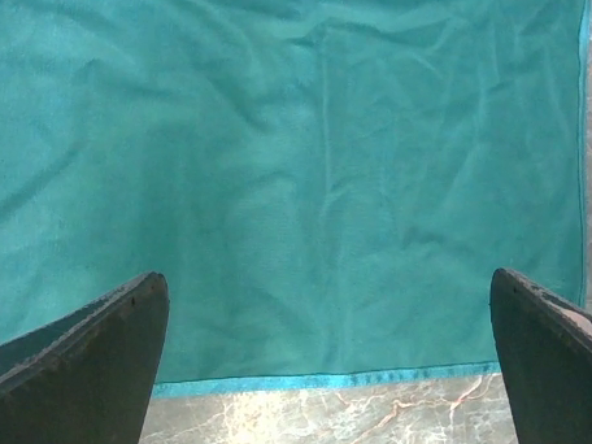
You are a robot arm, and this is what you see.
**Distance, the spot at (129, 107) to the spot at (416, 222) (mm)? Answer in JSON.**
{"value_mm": 203}

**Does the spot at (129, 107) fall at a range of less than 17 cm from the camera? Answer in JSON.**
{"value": false}

